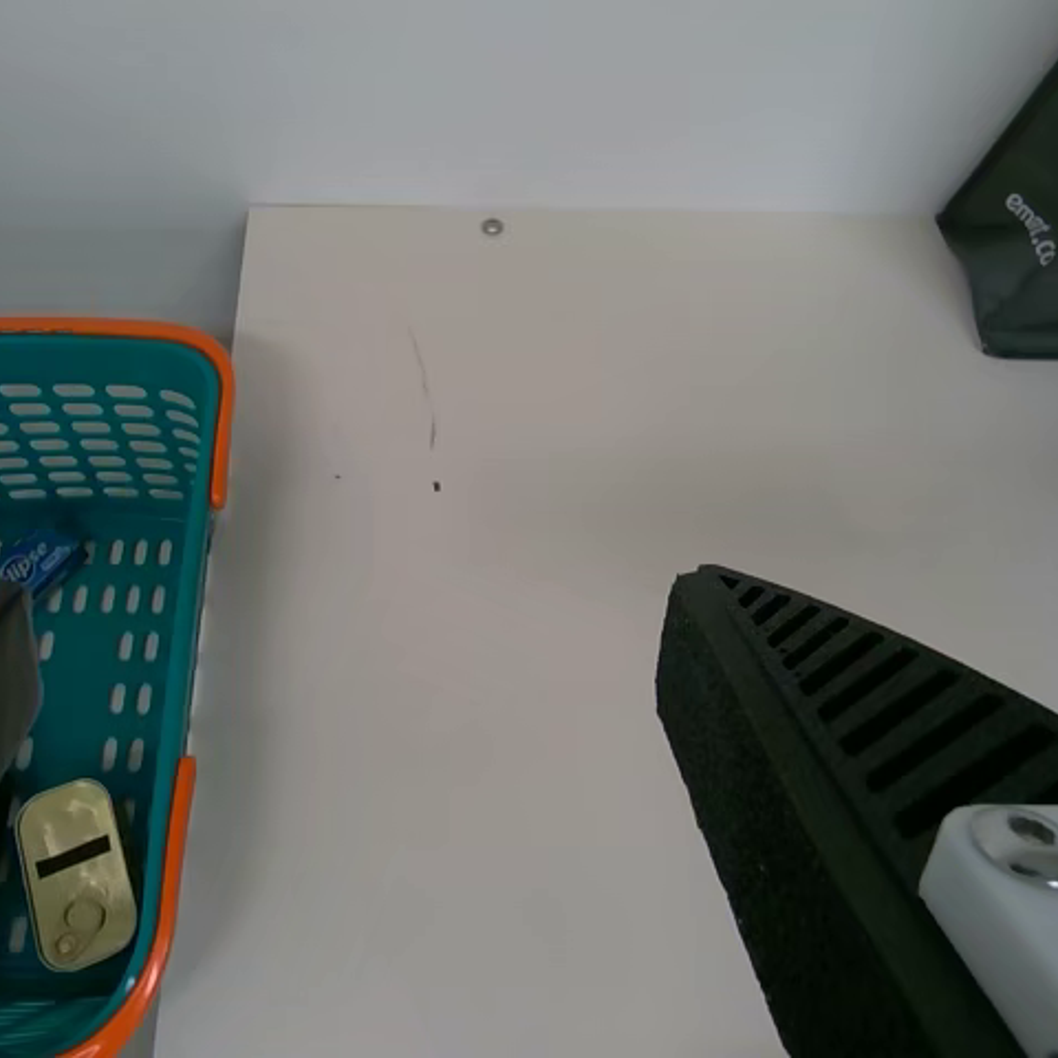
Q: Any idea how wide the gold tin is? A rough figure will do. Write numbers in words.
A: six centimetres
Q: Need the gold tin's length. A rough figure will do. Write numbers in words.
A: ten centimetres
